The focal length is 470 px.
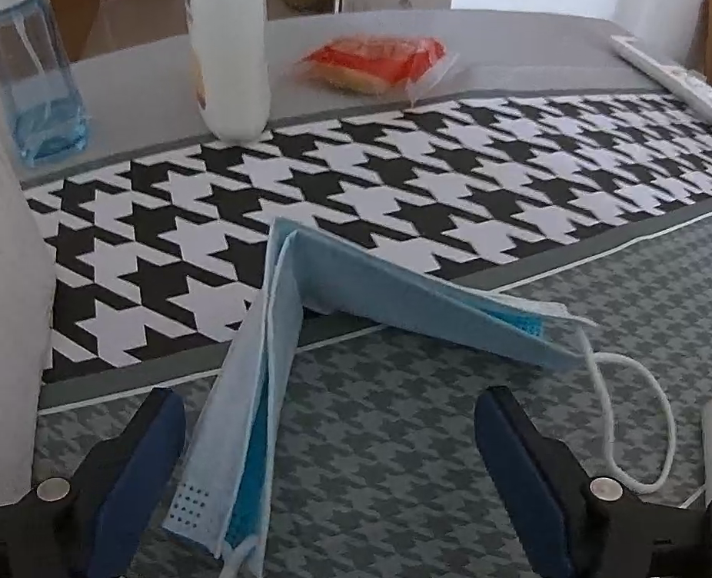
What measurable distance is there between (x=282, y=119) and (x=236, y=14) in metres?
0.070

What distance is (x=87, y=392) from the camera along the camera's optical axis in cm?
13.3

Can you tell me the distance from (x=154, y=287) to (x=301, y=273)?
6.4cm

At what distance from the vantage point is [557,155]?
0.762 feet

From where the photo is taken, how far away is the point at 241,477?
0.097m

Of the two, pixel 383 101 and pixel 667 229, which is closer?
pixel 667 229

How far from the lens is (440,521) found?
0.118 metres

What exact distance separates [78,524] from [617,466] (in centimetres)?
13.8

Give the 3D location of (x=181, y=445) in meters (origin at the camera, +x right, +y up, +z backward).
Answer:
(-0.042, -0.039, -0.105)

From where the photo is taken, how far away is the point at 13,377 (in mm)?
112

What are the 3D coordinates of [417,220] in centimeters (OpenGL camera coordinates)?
(2.5, 2.8, -19.2)

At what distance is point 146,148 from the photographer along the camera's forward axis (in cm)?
21.4

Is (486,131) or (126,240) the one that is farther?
(486,131)

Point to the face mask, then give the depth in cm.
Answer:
(324,300), 14.9 cm

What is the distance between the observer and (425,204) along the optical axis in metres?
0.199

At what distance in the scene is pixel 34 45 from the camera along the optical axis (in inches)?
6.49

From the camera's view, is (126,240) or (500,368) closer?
(500,368)

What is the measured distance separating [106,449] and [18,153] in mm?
205
